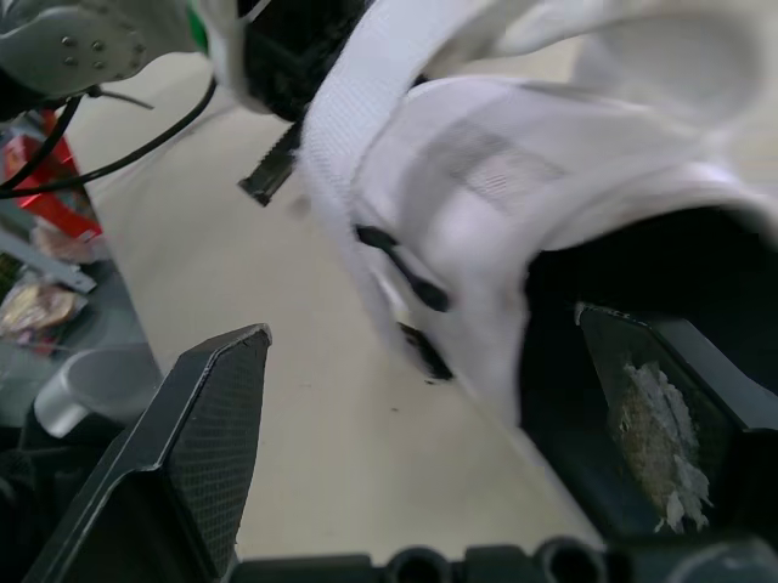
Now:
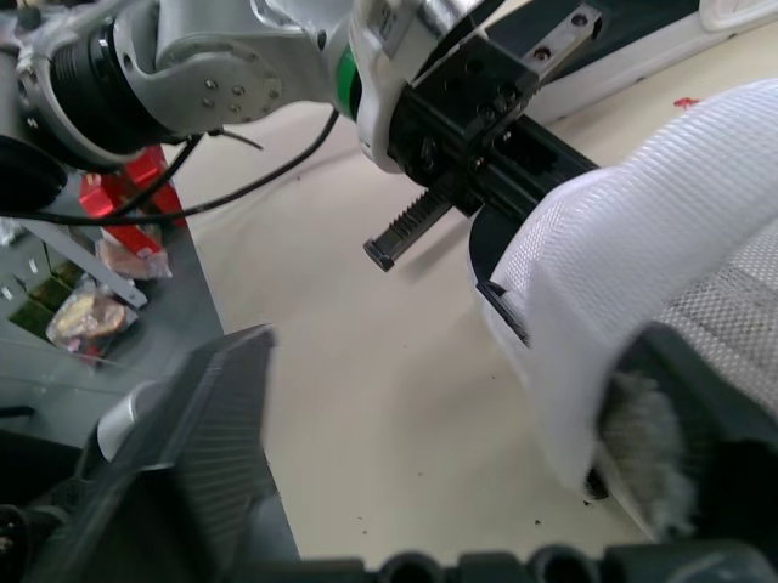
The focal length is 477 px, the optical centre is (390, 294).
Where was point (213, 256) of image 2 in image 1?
[115, 217]
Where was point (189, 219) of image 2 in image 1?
[90, 184]
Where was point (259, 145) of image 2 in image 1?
[150, 105]
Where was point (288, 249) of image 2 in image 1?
[183, 201]
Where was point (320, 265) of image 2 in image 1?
[212, 212]
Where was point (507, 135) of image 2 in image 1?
moved
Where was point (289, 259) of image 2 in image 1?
[185, 210]
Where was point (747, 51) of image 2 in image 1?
out of view
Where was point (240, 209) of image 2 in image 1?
[138, 169]
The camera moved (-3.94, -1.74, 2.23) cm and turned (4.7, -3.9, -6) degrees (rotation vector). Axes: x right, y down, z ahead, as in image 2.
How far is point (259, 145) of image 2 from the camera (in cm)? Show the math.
Same point in image 1: (150, 105)
Lens distortion: small
Corrected for the turn = (150, 105) rotated by (-4.7, 3.9, 6) degrees = (213, 133)
Parallax in x = 213 − 259 = -46 px
Pixels from centre = 213 − 390 = -177 px
Depth = (focal length × move right − pixels from centre × move ahead) / parallax = (477 × (-3.94) − (-177) × 2.23) / (-46) = (-1879.38 − (-394.71)) / (-46) = -1484.67 / (-46) = 32.3 cm
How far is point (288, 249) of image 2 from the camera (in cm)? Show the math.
Same point in image 1: (183, 201)
Lens distortion: small
Corrected for the turn = (183, 201) rotated by (-4.7, 3.9, 6) degrees = (231, 224)
Parallax in x = 231 − 288 = -57 px
Pixels from centre = 231 − 390 = -159 px
Depth = (focal length × move right − pixels from centre × move ahead) / parallax = (477 × (-3.94) − (-159) × 2.23) / (-57) = (-1879.38 − (-354.57)) / (-57) = -1524.81 / (-57) = 26.8 cm
